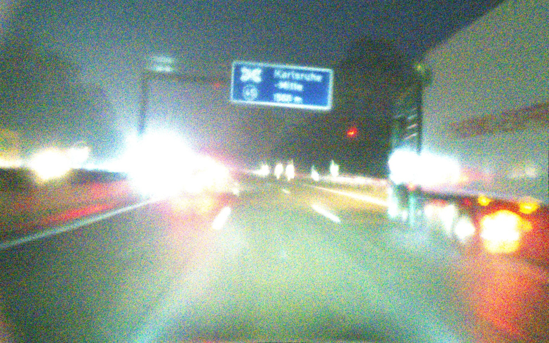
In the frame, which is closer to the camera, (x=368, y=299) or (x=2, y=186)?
(x=368, y=299)

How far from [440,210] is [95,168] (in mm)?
19994

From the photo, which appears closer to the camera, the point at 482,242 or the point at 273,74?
the point at 482,242

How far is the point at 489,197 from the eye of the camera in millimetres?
7566

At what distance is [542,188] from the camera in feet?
20.4

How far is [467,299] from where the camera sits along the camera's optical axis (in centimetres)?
558

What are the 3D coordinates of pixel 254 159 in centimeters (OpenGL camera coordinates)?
(-157, 58, -3013)

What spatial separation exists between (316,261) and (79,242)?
17.5 ft

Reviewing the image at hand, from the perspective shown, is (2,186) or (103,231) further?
(2,186)

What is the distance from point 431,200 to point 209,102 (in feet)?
70.3

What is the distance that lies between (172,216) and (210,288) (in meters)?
9.27

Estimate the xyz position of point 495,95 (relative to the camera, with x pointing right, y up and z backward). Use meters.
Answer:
(3.49, 1.13, -7.44)

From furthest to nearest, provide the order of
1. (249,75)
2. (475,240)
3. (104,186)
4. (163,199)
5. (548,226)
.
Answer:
(249,75)
(163,199)
(104,186)
(475,240)
(548,226)

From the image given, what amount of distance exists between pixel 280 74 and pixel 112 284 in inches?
986

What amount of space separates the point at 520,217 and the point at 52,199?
12.9 metres

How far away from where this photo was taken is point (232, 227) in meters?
12.3

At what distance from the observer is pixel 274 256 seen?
835cm

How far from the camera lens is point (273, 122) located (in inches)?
1185

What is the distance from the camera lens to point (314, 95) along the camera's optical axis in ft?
98.9

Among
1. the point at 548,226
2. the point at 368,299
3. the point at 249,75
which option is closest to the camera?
the point at 368,299

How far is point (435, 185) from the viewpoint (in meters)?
10.1

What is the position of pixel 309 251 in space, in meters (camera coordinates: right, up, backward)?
(0.59, -1.50, -8.79)

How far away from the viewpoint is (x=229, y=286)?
20.2 feet
